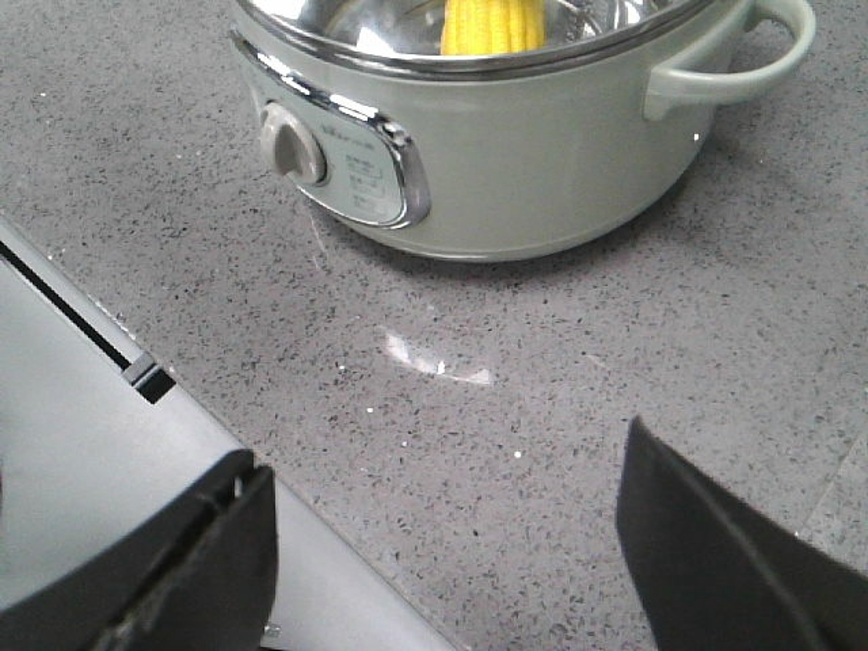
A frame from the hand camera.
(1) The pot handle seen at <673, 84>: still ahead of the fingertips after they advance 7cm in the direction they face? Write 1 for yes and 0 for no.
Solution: 1
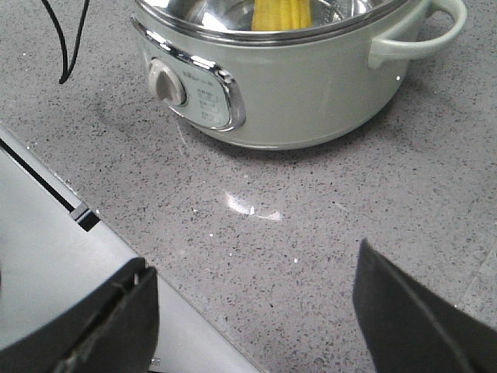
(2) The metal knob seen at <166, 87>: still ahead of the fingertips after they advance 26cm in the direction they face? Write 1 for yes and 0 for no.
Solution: 0
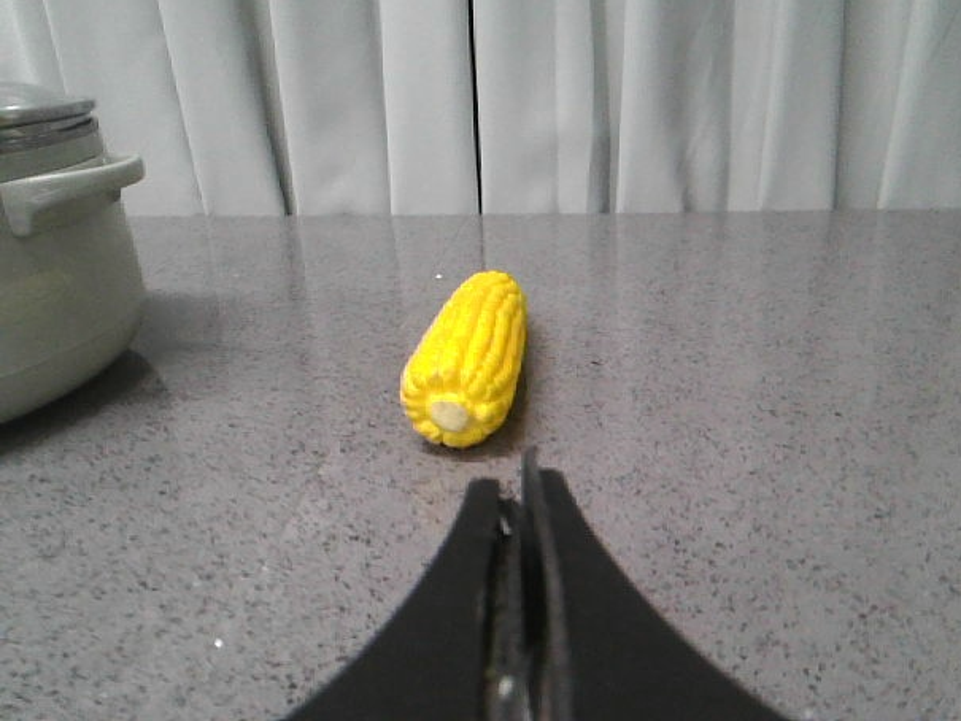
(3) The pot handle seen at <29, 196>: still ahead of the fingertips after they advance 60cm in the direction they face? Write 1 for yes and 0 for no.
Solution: 0
